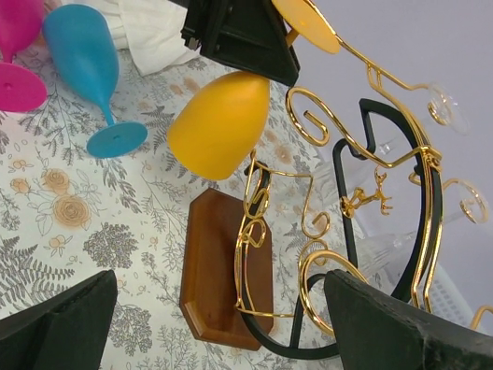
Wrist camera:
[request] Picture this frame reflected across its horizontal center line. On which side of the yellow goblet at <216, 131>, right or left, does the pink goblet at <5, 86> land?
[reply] left
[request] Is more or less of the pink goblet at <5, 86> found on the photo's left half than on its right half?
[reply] more
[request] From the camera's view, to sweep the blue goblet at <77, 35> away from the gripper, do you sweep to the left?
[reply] yes
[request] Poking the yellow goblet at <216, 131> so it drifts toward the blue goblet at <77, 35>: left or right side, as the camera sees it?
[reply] right
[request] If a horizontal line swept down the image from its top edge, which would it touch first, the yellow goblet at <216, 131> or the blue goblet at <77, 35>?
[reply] the blue goblet
